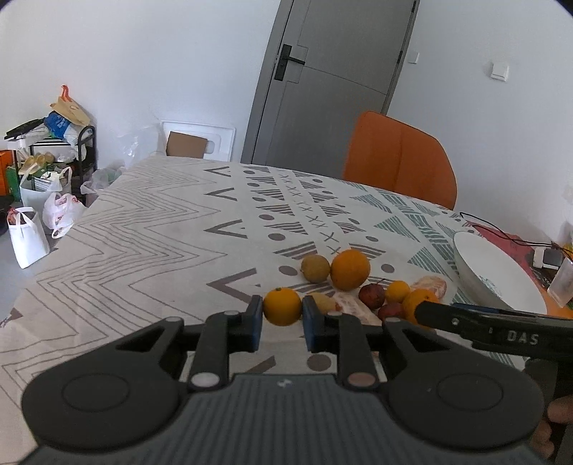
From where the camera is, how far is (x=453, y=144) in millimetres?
1064

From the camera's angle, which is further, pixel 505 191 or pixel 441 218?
pixel 505 191

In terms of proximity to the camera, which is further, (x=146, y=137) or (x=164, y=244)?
(x=146, y=137)

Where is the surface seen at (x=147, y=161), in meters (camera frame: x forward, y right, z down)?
(0.387, -0.226, -0.128)

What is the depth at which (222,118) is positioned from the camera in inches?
57.63

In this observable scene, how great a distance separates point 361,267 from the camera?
232mm

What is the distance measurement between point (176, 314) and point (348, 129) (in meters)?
1.732

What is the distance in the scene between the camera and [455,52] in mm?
948

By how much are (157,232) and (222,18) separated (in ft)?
5.031

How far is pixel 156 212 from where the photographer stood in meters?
0.274

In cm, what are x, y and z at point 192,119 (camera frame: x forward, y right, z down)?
(142.6, -55.3, -71.8)

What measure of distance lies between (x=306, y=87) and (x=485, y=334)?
5.380 ft

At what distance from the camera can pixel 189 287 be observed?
19.7 cm

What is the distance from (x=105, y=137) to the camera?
133.1 centimetres

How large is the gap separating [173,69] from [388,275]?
158.6 centimetres

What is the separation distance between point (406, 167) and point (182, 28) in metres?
1.414

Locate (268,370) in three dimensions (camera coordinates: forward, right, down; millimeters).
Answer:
(160, -10, 86)

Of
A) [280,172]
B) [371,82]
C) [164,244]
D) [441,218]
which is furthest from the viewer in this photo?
[371,82]

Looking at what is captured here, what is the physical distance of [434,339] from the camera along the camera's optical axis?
0.076 m

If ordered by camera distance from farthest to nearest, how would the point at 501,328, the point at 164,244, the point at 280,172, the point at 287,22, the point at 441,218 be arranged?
the point at 287,22
the point at 441,218
the point at 280,172
the point at 164,244
the point at 501,328

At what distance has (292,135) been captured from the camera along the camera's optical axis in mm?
1596

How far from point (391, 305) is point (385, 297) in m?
0.026

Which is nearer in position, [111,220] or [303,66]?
[111,220]
